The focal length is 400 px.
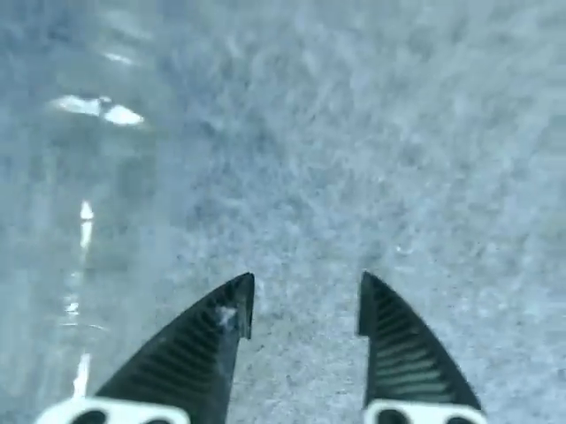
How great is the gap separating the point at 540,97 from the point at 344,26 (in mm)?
72

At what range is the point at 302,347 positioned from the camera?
0.513 ft

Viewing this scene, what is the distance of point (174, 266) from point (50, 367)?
0.063 m

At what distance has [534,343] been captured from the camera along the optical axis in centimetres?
16.4

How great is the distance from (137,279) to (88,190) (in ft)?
0.115

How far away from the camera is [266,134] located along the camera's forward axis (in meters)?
0.131

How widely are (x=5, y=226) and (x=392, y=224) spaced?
132mm

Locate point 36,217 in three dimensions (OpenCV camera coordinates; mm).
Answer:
(-85, 2, 133)

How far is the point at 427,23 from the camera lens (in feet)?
0.414

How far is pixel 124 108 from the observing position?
125 millimetres

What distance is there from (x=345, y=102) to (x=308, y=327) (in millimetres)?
85

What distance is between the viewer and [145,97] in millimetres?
125

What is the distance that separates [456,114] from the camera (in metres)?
0.135

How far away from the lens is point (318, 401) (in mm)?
164

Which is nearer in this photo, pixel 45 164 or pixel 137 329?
pixel 45 164

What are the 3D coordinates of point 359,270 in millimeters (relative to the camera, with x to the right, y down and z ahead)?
(25, 22, 149)

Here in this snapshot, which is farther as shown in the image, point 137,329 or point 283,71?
point 137,329

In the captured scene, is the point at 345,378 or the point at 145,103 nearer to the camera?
the point at 145,103

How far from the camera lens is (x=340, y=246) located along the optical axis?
14.5cm

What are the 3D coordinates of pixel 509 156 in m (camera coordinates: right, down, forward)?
(0.076, -0.020, 0.140)

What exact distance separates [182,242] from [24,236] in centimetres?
5.2
